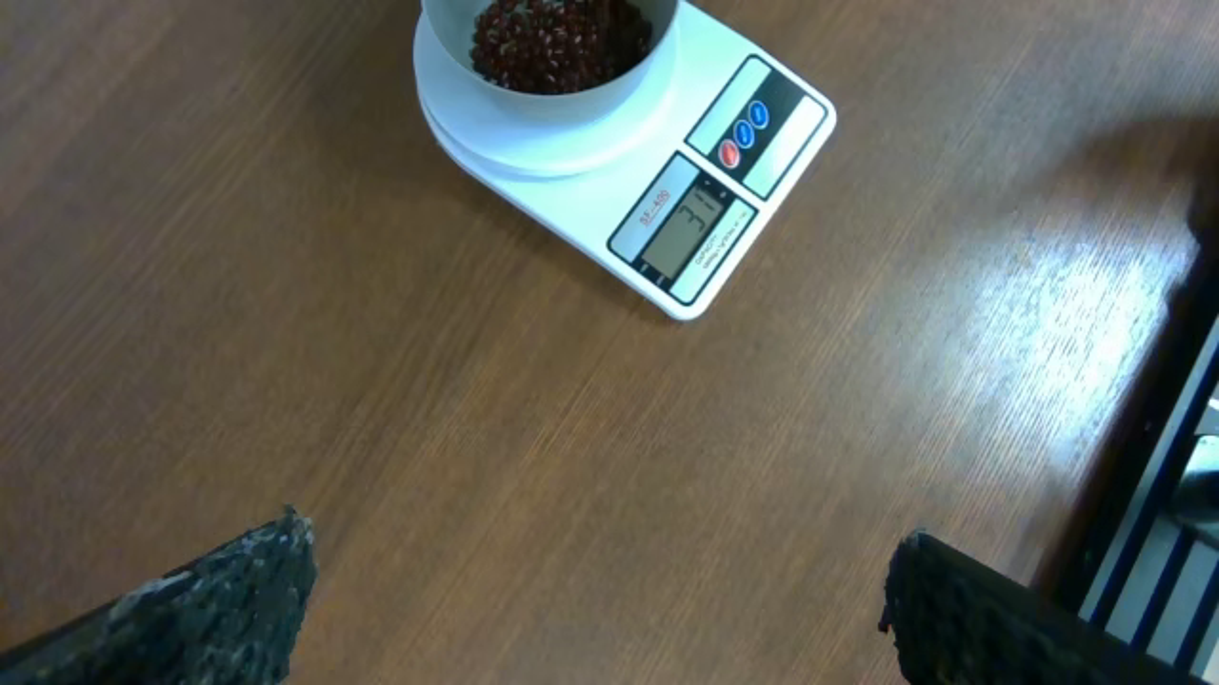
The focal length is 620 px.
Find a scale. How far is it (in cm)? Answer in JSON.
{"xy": [654, 183], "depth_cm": 33.0}
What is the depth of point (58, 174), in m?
0.359
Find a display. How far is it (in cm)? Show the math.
Pixel: (692, 219)
Endpoints: (656, 269), (709, 195)
Size in the image = √((709 − 656)² + (269 − 195)²) = 91 px
Real size ≈ 5.0 cm
Distance from the camera = focal length × real size / size in the image = 620 × 5.0 / 91 = 34.1 cm
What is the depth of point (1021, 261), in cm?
34.4
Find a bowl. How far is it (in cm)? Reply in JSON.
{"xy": [585, 105], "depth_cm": 29.0}
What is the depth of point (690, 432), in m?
0.327
